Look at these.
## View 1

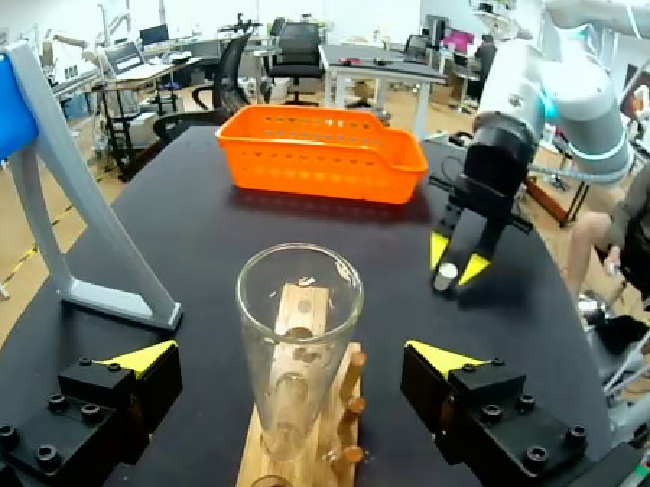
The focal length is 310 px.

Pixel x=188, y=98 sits 11 ft from the camera.
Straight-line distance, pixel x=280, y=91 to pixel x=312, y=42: 2 ft.
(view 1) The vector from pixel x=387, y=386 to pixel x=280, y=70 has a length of 10 ft.
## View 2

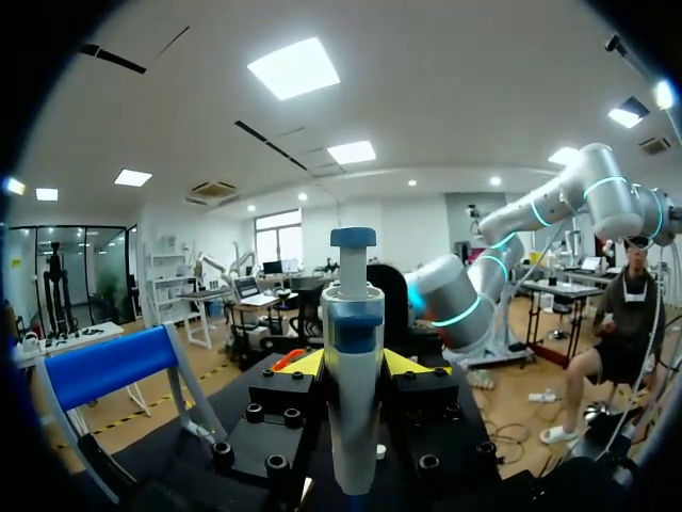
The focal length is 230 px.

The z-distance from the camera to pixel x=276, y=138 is 8 ft.
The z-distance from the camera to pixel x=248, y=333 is 8 ft.
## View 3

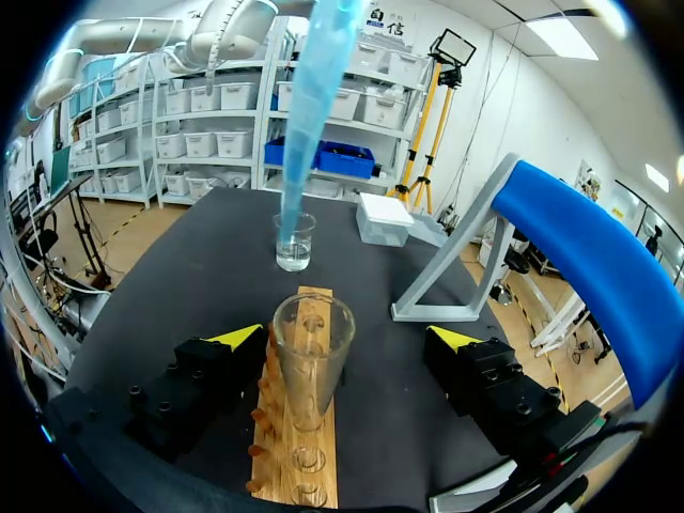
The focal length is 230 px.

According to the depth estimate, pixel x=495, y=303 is 5 ft from the camera.
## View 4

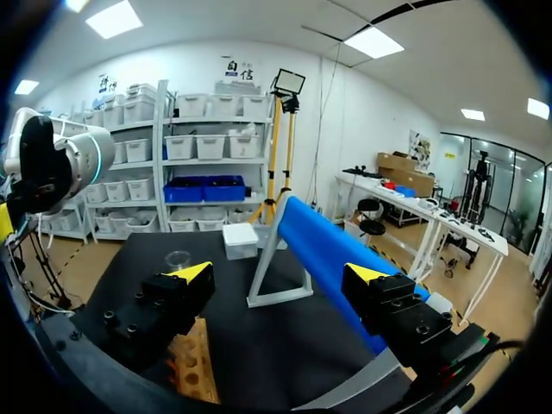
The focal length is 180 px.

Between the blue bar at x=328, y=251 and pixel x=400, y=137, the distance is 13 ft.
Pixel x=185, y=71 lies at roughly 5 ft from the camera.
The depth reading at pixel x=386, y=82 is 8 ft.
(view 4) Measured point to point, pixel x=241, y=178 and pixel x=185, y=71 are 5 ft apart.
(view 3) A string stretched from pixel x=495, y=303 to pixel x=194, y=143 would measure 10 ft.
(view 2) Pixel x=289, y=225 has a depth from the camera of 19 ft.
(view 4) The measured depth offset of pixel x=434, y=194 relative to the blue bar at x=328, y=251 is 8 ft.
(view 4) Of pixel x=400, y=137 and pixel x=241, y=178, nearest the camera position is pixel x=241, y=178.
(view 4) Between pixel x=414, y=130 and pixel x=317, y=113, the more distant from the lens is pixel x=414, y=130.
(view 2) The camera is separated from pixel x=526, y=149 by 8 ft.
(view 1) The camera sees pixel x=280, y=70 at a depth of 8 ft.
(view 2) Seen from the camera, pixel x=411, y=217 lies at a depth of 17 ft.
